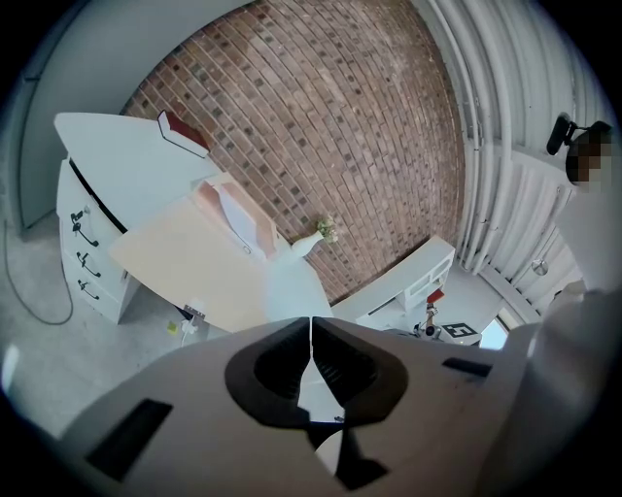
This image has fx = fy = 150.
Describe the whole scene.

A wide, tilted view shows a room with a brick wall, a pale desk with drawers, and a white ceiling with exposed pipes. On the desk are a red-covered item that looks like a book, a pale pink open box or tray, and a white vase with small flowers. Dark gripper fingers and a pale gripper body fill the bottom of the view.

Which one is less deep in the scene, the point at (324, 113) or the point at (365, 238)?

the point at (324, 113)

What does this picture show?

It shows a tilted fisheye view from a gripper of a pale desk with a few items on it, set against a brick wall.

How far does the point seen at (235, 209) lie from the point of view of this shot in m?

around 0.565 metres

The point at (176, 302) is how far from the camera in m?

around 0.182 metres

